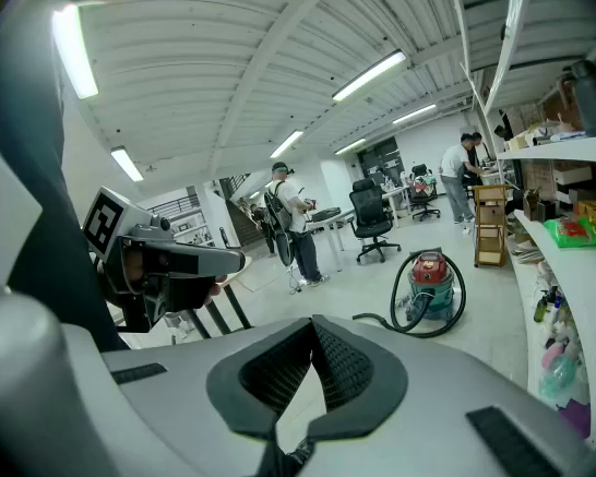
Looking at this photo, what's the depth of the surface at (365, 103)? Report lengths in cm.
296.4cm
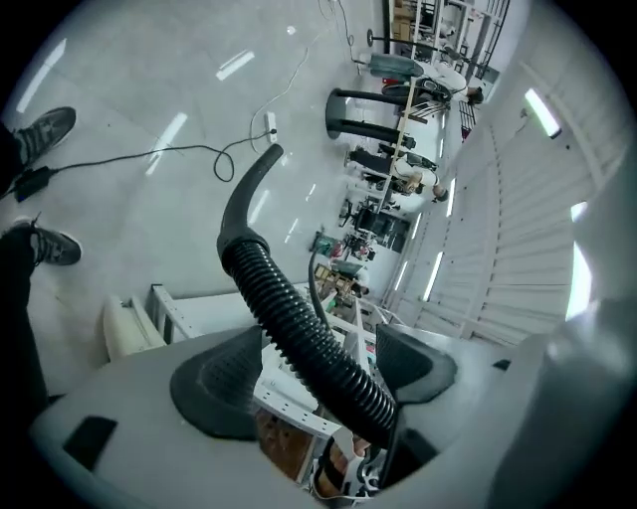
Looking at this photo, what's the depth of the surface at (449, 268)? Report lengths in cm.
305.7cm
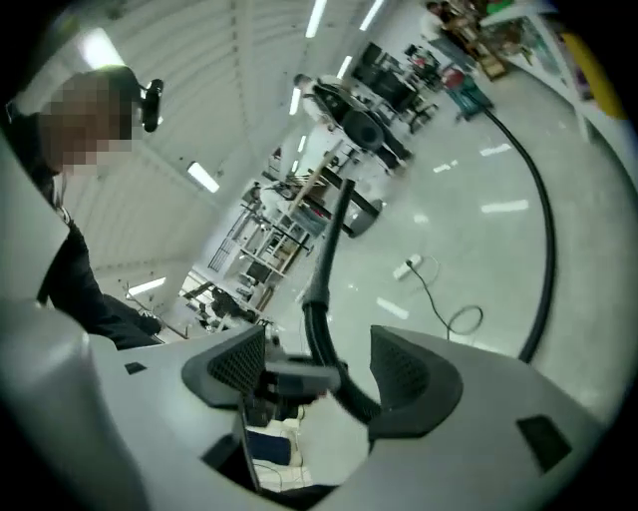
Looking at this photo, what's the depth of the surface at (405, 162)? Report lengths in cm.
160.5cm
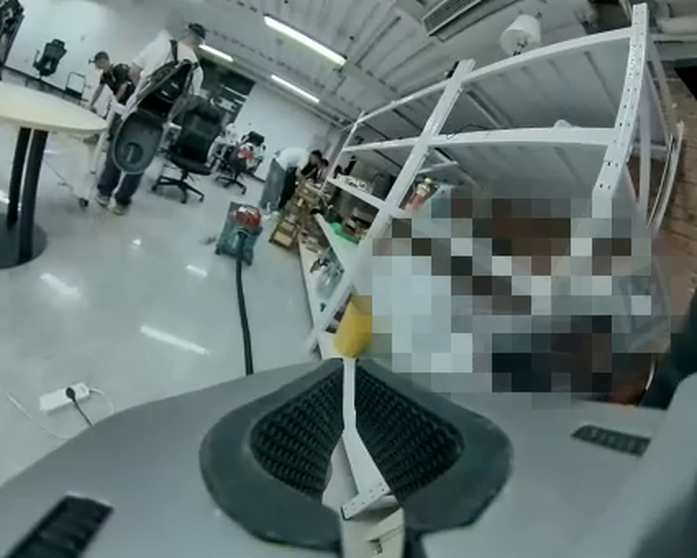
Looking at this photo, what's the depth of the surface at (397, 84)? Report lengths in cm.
321.2cm
